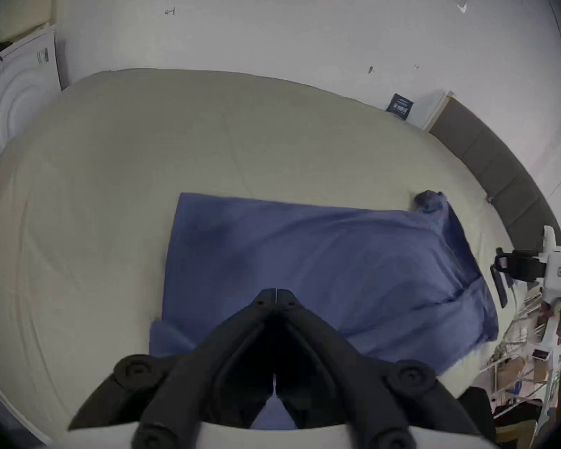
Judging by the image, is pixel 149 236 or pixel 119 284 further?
pixel 149 236

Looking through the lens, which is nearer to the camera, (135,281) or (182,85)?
(135,281)

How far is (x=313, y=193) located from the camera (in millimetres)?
329

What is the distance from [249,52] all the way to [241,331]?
3.178 ft

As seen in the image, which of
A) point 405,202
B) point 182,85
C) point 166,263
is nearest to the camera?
point 166,263

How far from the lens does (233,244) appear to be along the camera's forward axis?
0.785 ft

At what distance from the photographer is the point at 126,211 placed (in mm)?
220

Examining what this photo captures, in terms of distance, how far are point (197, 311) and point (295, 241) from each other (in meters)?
0.15

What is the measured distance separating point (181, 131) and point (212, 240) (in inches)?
9.95

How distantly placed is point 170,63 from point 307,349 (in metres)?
1.05

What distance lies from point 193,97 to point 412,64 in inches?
44.30

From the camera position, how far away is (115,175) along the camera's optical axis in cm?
24.2

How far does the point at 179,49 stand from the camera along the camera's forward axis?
21.74 inches

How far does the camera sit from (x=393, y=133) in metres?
0.66

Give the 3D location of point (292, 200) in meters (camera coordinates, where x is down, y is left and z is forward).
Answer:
(-0.037, -0.018, 0.307)

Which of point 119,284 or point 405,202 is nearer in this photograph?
point 119,284

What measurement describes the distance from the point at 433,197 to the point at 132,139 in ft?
2.15

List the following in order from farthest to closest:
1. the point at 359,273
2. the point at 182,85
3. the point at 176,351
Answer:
the point at 182,85 → the point at 359,273 → the point at 176,351

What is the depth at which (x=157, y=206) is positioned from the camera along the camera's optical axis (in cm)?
23.8

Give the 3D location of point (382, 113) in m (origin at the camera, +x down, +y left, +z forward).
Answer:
(-0.547, -0.515, 0.809)

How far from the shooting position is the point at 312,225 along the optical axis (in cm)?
28.2

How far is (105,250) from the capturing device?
0.607ft

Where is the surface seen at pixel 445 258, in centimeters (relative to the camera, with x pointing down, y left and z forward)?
(8.1, -35.0, 32.7)
